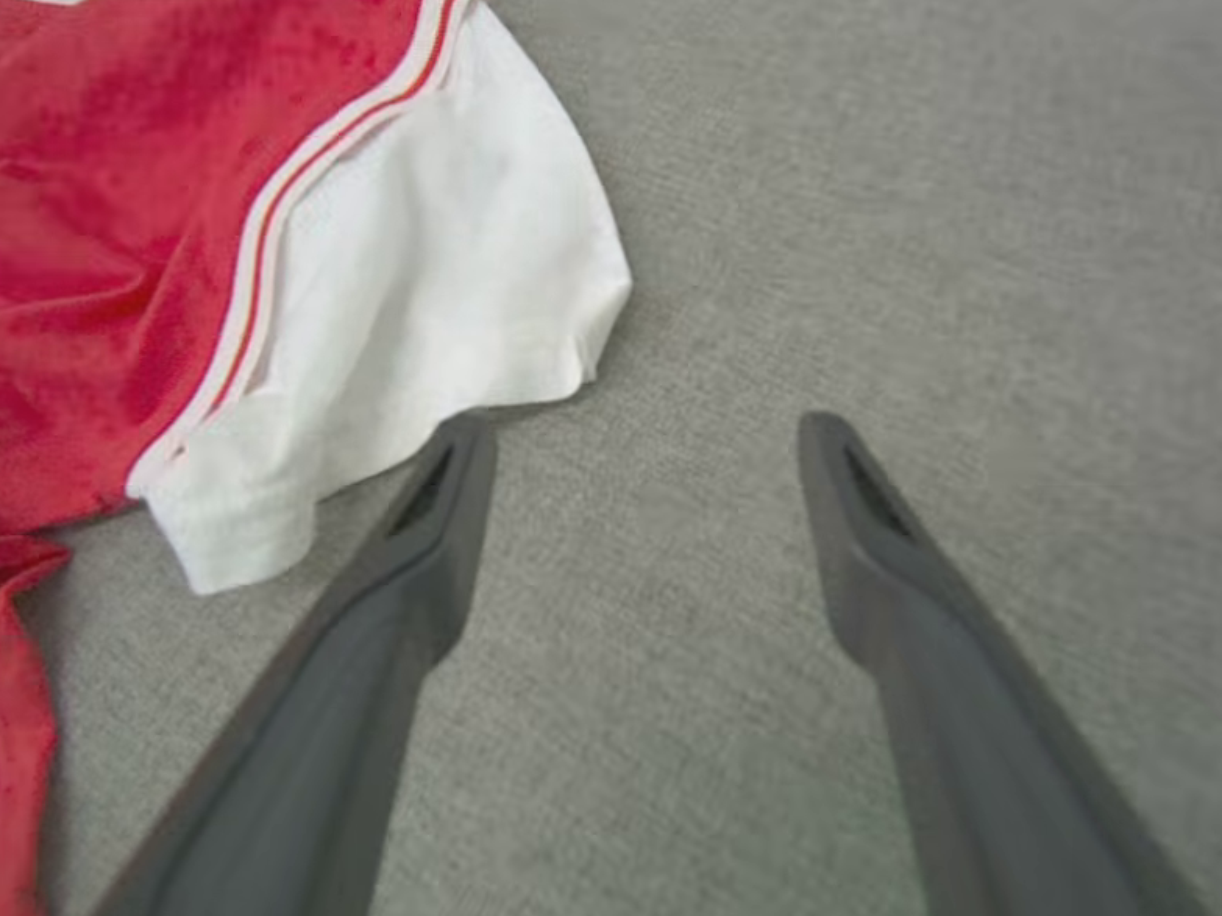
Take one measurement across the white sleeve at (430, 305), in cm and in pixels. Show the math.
Real size ≈ 12.9 cm
Opposite edges: (189, 578), (579, 138)
Size in pixels = √((579 − 189)² + (578 − 138)²) = 588 px
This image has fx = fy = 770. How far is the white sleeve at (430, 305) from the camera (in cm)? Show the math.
Distance = focal length × real size ÷ size in pixels = 770 × 12.9 ÷ 588 = 16.9 cm
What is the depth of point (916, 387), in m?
0.162
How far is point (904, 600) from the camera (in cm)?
7.8
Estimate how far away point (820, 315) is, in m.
0.172
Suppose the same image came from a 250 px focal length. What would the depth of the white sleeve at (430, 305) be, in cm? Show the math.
Distance = focal length × real size ÷ size in pixels = 250 × 12.9 ÷ 588 = 5.5 cm
